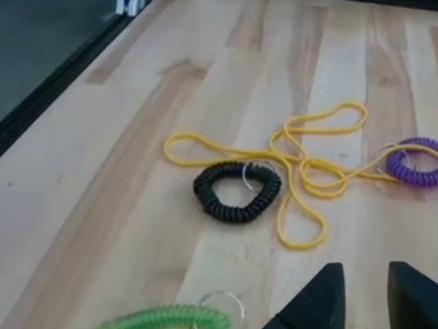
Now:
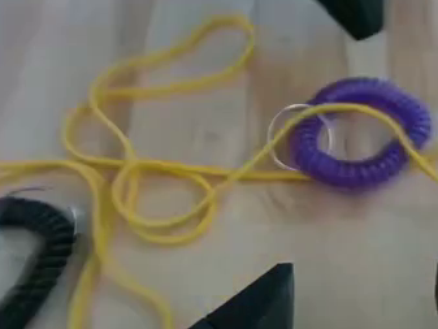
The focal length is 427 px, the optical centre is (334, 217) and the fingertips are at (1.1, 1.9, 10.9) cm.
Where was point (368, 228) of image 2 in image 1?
[425, 206]
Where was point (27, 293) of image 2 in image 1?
[259, 203]
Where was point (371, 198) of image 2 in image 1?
[428, 193]
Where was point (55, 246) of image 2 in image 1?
[272, 187]
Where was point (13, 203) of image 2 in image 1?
[253, 166]
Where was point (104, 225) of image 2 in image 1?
[293, 183]
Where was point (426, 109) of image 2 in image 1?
out of view
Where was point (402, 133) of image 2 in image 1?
out of view
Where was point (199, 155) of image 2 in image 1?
[337, 162]
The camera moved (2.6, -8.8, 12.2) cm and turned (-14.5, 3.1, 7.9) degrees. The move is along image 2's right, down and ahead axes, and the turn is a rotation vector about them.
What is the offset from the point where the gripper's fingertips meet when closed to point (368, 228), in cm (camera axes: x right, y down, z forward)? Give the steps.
In image 1: (425, 206)
Lens distortion: small
With the camera's turn undone = (425, 206) rotated by (14.5, -3.1, -7.9) degrees = (394, 84)
Shift in y = 84 - 228 = -144 px
Pixels from centre = 84 - 217 = -133 px
Depth = (focal length * move down - pixels from centre * move ahead) / shift = (427 * (-8.8) - (-133) * 12.2) / (-144) = (-3757.6 - (-1622.6)) / (-144) = -2135 / (-144) = 14.8 cm
Right of the camera = (x - centre x) * depth / focal length = (368 - 334) * 14.8 / 427 = 1.2 cm
Down from the camera = (y - centre y) * depth / focal length = (228 - 217) * 14.8 / 427 = 0.4 cm
Offset = (right, down, depth) - fingertips = (1.2, 0.4, 14.8) - (1.1, 1.9, 10.9) = (0.1, -1.5, 3.9) cm
Would the fingertips close on that exact spot? no
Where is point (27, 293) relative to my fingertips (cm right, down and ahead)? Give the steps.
In image 1: (259, 203)
Lens distortion: small
With the camera's turn undone = (259, 203) rotated by (14.5, -3.1, -7.9) degrees = (223, 104)
Shift in x = 223 - 27 = 196 px
Pixels from centre = 223 - 334 = -111 px
Depth = (focal length * move right - pixels from centre * move ahead) / shift = (427 * 2.6 - (-111) * 12.2) / 196 = (1110.2 - (-1354.2)) / 196 = 2464.4 / 196 = 12.6 cm
Right of the camera ~ -9.2 cm
Down from the camera ~ 2.3 cm
Offset = (right, down, depth) - fingertips = (-9.2, 2.3, 12.6) - (1.1, 1.9, 10.9) = (-10.3, 0.4, 1.7) cm
Would the fingertips close on that exact spot? no
